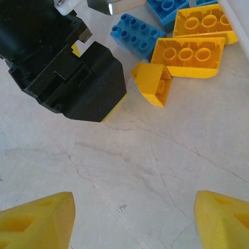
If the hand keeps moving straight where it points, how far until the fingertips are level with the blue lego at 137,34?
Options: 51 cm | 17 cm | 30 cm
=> 17 cm
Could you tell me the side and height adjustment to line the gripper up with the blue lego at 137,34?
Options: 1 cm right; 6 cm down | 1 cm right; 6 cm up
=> 1 cm right; 6 cm up
